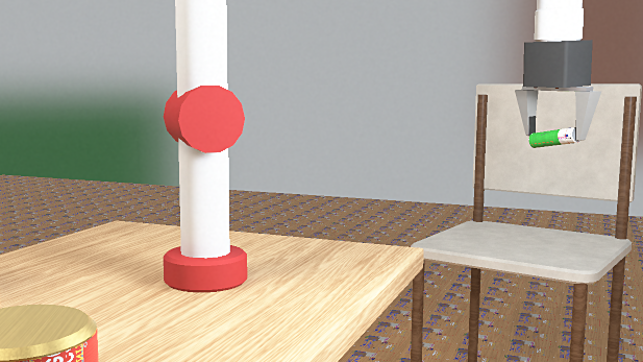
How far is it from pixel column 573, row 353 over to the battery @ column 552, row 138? 76.8 cm.
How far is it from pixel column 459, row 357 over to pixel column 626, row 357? 52.6 cm.
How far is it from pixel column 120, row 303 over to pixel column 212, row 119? 21.6 cm.
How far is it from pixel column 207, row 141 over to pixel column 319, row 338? 24.9 cm.
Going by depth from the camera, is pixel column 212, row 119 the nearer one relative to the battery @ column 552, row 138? Yes.
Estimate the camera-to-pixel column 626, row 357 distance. 230.7 cm.
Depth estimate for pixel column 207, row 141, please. 76.6 cm.
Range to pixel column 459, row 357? 228.2 cm.
